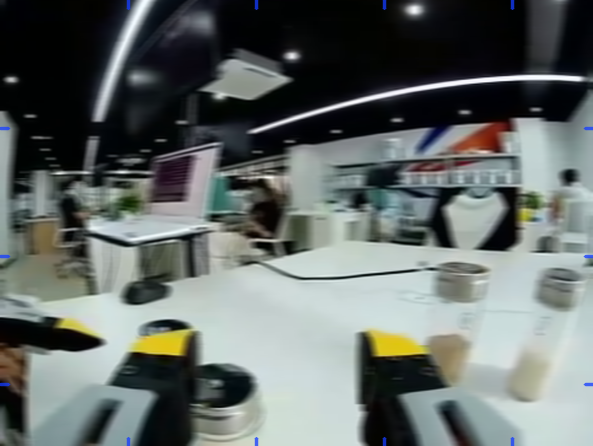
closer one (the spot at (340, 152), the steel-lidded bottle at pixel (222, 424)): the steel-lidded bottle at pixel (222, 424)
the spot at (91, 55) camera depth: 196.7 cm
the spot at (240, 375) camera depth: 12.3 cm
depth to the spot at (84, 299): 37.0 cm
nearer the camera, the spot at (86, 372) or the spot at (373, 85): the spot at (86, 372)
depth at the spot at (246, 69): 260.9 cm
